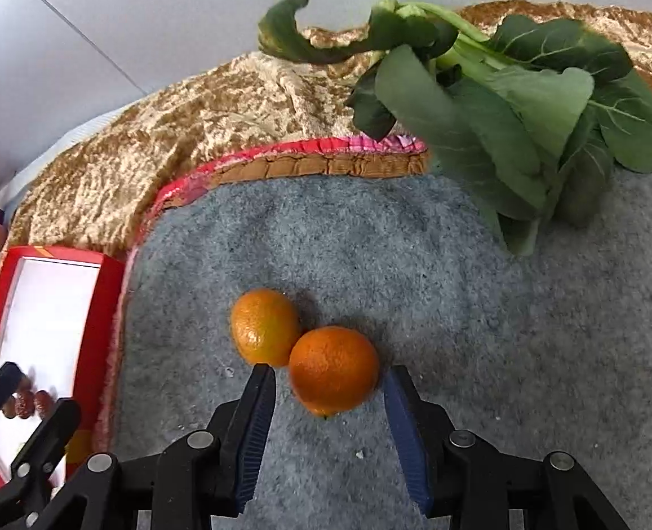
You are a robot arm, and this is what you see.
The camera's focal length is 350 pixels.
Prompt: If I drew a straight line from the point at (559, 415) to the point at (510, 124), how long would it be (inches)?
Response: That's roughly 4.3 in.

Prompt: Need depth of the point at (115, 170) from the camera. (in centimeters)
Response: The camera is 25.8 cm from the point at (115, 170).

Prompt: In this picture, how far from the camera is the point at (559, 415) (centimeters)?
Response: The depth is 10.0 cm.

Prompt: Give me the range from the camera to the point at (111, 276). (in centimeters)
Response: The camera is 19.3 cm from the point at (111, 276).

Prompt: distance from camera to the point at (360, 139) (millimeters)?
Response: It's about 168 mm away.

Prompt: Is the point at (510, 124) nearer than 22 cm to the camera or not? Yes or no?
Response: yes

